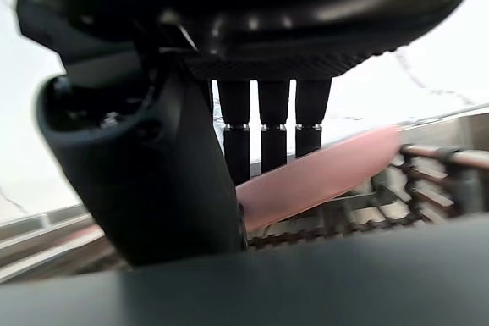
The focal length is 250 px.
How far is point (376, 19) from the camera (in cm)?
5.0
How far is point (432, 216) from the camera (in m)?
0.128
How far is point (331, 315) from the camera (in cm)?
3.8
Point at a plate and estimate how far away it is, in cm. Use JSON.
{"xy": [322, 176], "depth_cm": 12.3}
